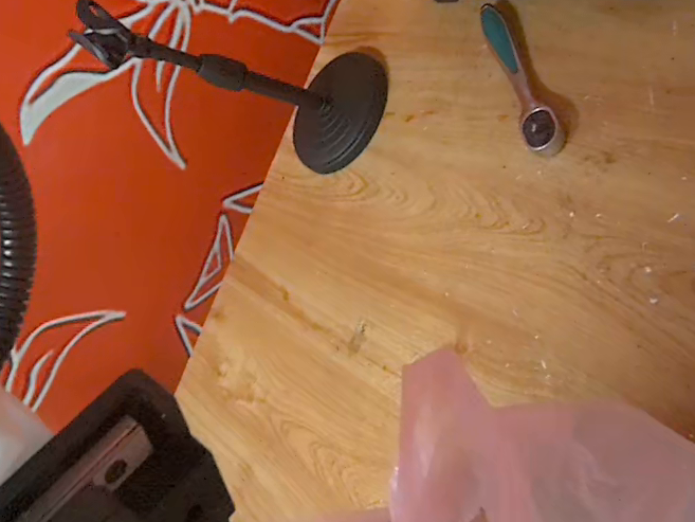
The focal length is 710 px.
**Question:** how far away is the spot at pixel 394,9 from the camera in this shot
Report lengths in centimeters.
**Answer:** 69.1 centimeters

**Question:** Estimate how far from the lens the spot at pixel 408,241 is. Report lengths in centimeters.
**Answer:** 58.5 centimeters

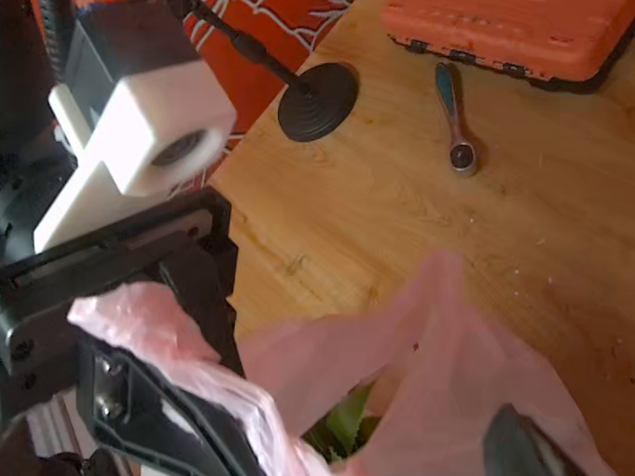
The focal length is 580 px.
**Question:** how far away is the spot at pixel 370,67 from the camera in this shot
Report lengths in centimeters.
**Answer:** 74.3 centimeters

**Question:** Estimate how far from the lens the spot at pixel 304,23 is. Report lengths in centimeters.
**Answer:** 86.0 centimeters

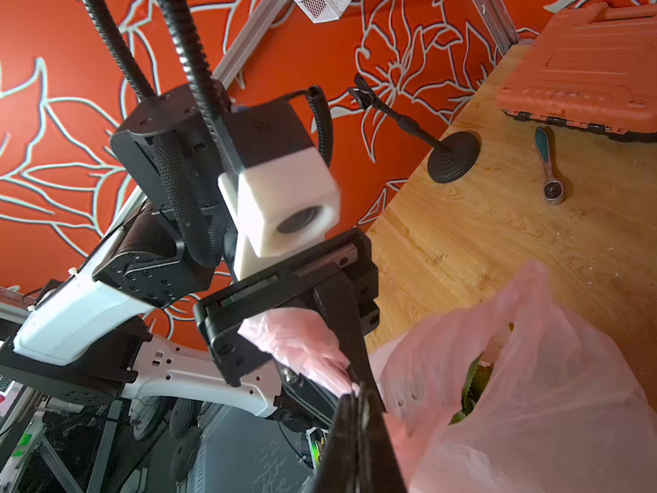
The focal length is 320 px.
**Question:** how far away is the spot at pixel 103,123 from the camera in this shot
Report lengths in centimeters.
**Answer:** 57.8 centimeters

**Question:** Estimate how far from the lens the spot at pixel 257,218 is. Report lengths in centimeters.
**Answer:** 10.9 centimeters

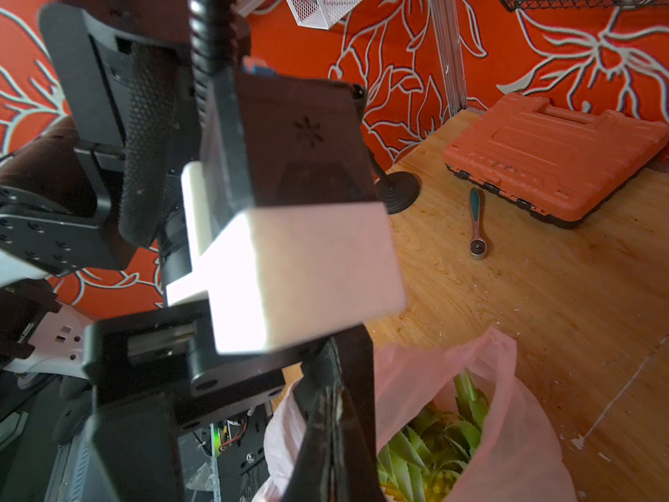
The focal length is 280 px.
**Question:** how far away is the spot at pixel 657,244 from the camera in this shot
Report lengths in centimeters.
**Answer:** 37.7 centimeters

**Question:** Estimate how far from the lens the spot at pixel 215,444 is. Report lengths in centimeters.
**Answer:** 51.1 centimeters

